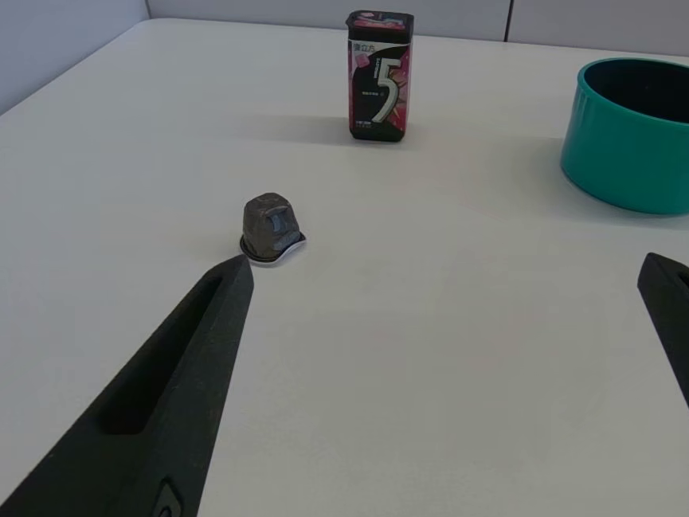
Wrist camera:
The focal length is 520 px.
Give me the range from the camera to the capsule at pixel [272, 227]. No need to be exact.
About 27 cm
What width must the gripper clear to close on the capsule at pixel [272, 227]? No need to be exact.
About 3 cm
